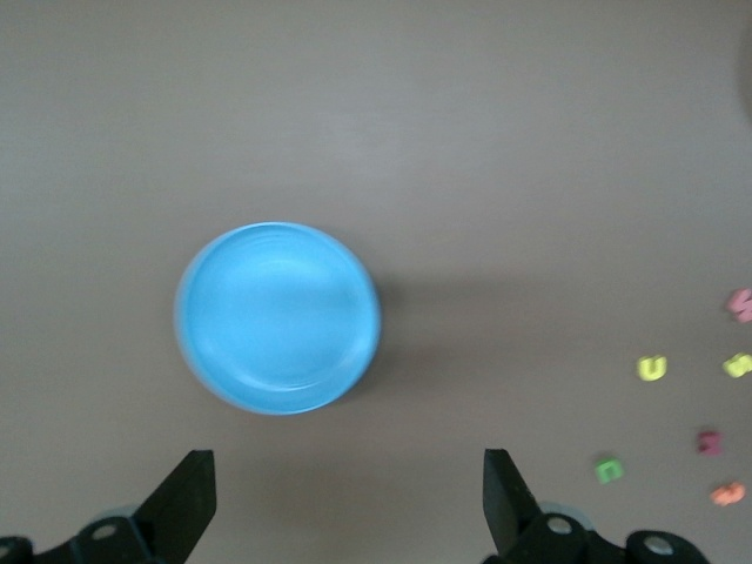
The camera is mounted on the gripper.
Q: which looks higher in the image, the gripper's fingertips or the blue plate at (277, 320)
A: the blue plate at (277, 320)
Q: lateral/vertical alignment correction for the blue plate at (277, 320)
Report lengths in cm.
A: left: 9.5 / up: 0.1
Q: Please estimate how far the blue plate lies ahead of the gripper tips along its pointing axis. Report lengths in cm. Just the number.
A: 30.7
